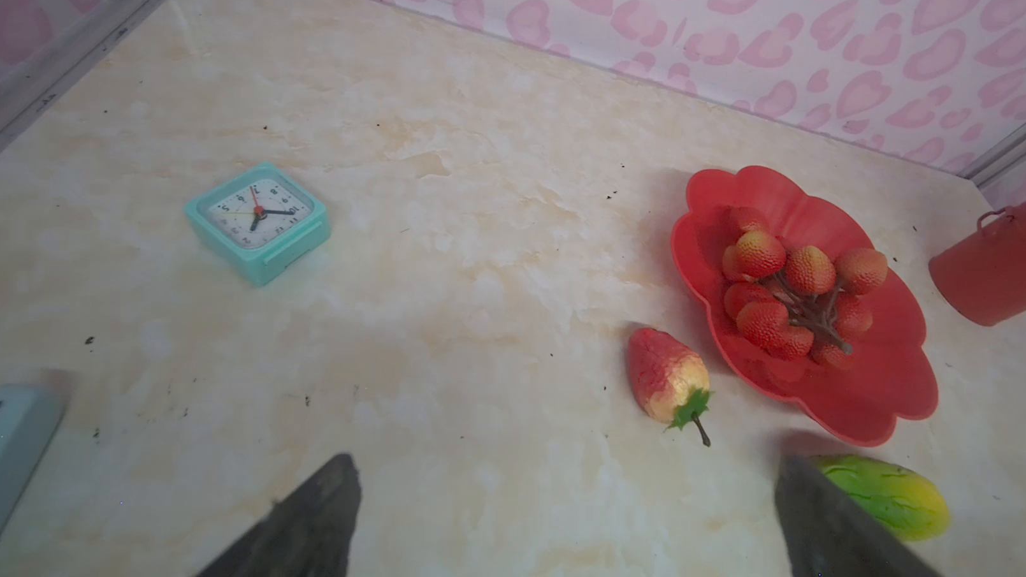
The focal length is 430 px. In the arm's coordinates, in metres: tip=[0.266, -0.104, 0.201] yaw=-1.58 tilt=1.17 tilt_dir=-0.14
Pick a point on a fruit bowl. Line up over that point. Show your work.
Fruit bowl: pixel (857, 401)
Going straight down, the gripper lands at: (454, 557)
Offset right in the picture ~ 0.304 m
Offset up in the picture ~ 0.099 m
Picture right, in the arm's axes = (cos(yaw), sin(yaw)) = (cos(-1.58), sin(-1.58)) = (-0.009, -1.000)
Picture up, in the arm's axes = (-sin(yaw), cos(yaw)) = (1.000, -0.009)
Move = offset right * picture right + offset up * picture up = 0.304 * (-0.009, -1.000) + 0.099 * (1.000, -0.009) = (0.096, -0.305) m
Target = tip + move = (0.266, -0.104) + (0.096, -0.305) = (0.362, -0.409) m
Distance to move = sqrt(0.096**2 + (-0.305)**2) = 0.320 m
Lined up before moving (within 0.02 m)? 0.320 >= 0.02, so no
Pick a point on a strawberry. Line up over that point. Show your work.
Strawberry: pixel (670, 382)
Going straight down, the gripper lands at: (454, 557)
Offset right in the picture ~ 0.123 m
Offset up in the picture ~ 0.088 m
Picture right, in the arm's axes = (cos(yaw), sin(yaw)) = (cos(-1.58), sin(-1.58)) = (-0.009, -1.000)
Picture up, in the arm's axes = (-sin(yaw), cos(yaw)) = (1.000, -0.009)
Move = offset right * picture right + offset up * picture up = 0.123 * (-0.009, -1.000) + 0.088 * (1.000, -0.009) = (0.087, -0.124) m
Target = tip + move = (0.266, -0.104) + (0.087, -0.124) = (0.353, -0.228) m
Distance to move = sqrt(0.087**2 + (-0.124)**2) = 0.151 m
Lined up before moving (within 0.02 m)? 0.151 >= 0.02, so no
